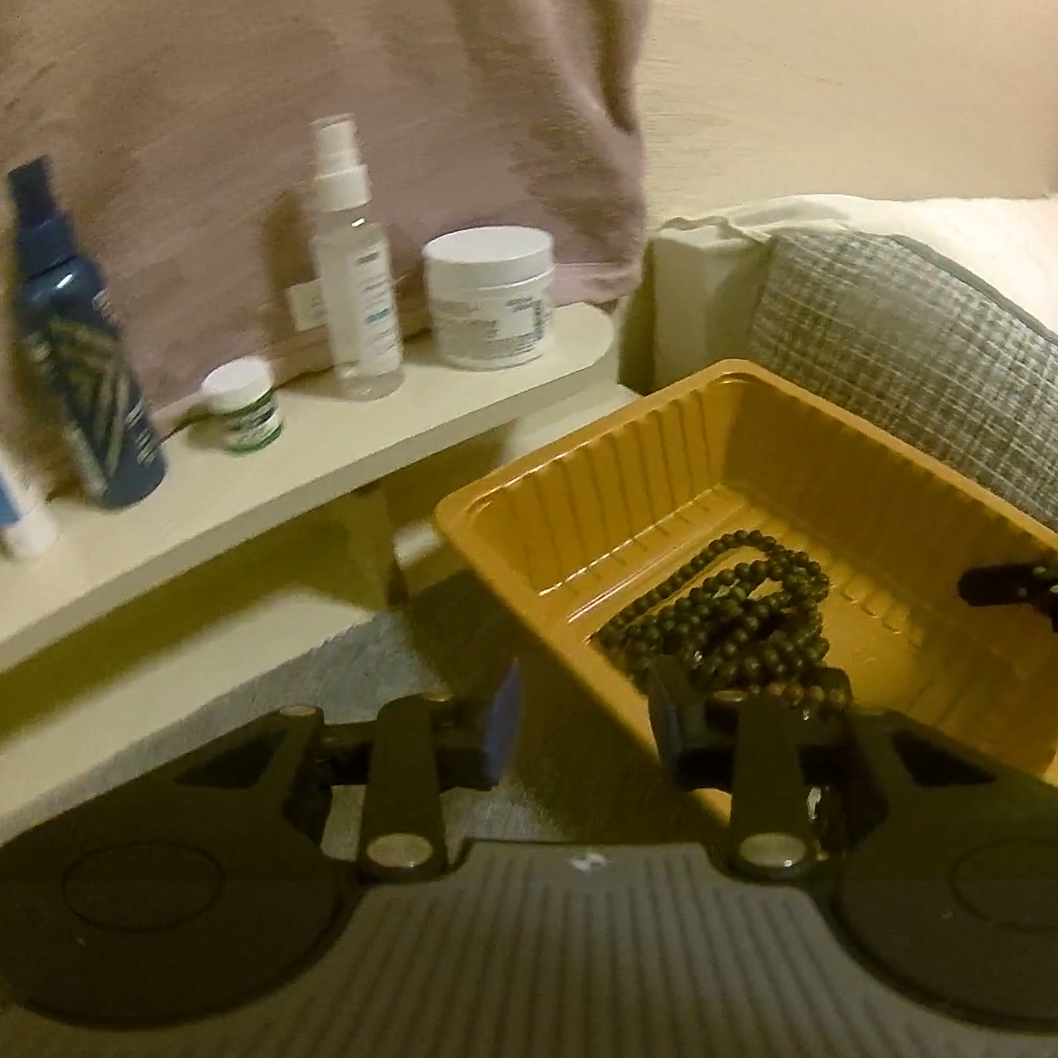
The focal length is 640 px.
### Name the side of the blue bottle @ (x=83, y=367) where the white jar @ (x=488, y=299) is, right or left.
right

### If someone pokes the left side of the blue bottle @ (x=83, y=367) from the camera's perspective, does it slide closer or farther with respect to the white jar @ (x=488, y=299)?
closer

